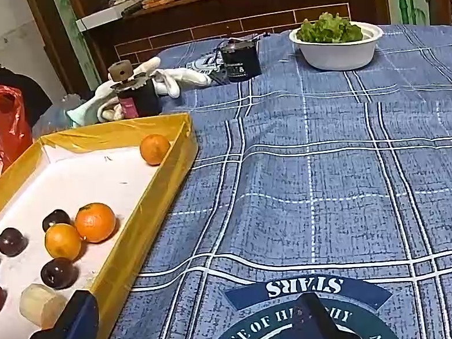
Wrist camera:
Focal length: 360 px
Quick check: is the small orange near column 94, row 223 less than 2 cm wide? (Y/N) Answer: N.
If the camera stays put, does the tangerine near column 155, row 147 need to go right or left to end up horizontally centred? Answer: right
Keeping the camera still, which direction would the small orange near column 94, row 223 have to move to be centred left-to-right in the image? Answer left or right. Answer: right
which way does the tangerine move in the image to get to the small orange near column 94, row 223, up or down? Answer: down
